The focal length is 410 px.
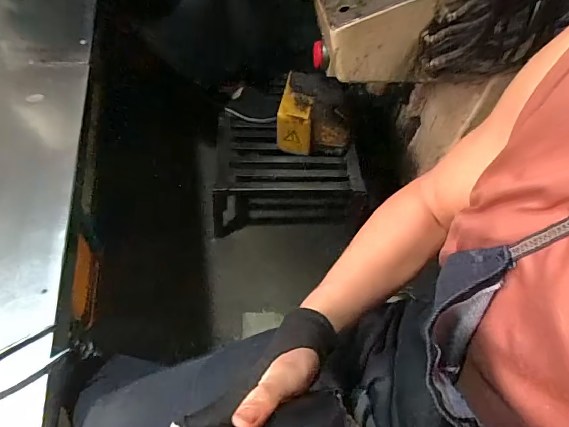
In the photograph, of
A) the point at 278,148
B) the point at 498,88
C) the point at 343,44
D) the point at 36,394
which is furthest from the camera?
the point at 278,148

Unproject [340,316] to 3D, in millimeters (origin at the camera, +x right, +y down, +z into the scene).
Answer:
(50, 93, 364)

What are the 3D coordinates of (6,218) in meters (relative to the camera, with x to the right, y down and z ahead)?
(-0.378, 0.007, 0.563)

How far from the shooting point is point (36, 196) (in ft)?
1.90

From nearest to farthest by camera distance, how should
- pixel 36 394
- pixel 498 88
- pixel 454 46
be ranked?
pixel 36 394
pixel 454 46
pixel 498 88

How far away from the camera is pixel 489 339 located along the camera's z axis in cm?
28.4

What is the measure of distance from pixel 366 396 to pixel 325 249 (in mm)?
1071

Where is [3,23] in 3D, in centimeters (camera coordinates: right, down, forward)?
(-59.1, -40.0, 86.9)

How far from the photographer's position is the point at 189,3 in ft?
4.08

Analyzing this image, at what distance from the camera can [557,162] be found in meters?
0.24

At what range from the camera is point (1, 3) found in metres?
0.86

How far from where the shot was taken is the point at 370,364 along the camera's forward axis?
486mm

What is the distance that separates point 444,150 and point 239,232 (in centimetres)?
71.1

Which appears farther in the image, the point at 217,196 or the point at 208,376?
the point at 217,196

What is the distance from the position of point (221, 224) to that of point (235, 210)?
0.225ft

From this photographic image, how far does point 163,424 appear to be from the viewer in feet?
1.35

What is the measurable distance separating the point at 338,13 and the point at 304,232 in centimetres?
81.8

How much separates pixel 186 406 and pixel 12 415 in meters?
0.17

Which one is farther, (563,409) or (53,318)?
(53,318)

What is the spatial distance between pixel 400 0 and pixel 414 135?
60.6 centimetres

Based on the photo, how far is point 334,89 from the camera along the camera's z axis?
1343 millimetres

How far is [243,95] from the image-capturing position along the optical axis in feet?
4.66

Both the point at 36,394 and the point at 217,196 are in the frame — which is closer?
the point at 36,394
